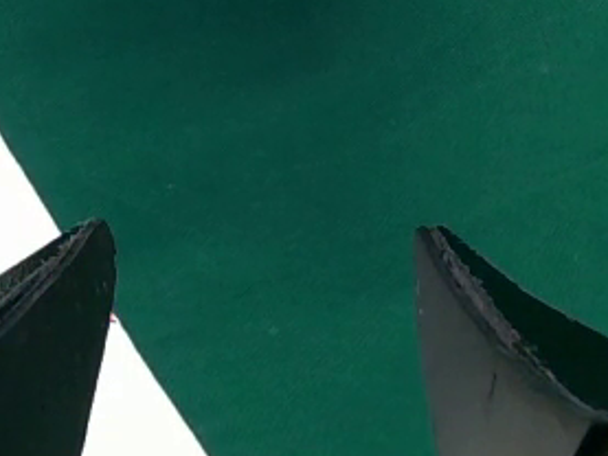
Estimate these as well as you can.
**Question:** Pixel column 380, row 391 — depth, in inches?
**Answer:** Close to 9.6 in.

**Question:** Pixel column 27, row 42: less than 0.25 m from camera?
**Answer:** yes

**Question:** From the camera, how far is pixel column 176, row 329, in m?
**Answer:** 0.225 m or so.

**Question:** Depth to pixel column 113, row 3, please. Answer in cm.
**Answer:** Its depth is about 17.7 cm.

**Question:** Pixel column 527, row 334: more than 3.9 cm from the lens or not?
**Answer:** yes

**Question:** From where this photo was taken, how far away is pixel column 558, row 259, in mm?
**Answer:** Approximately 226 mm.

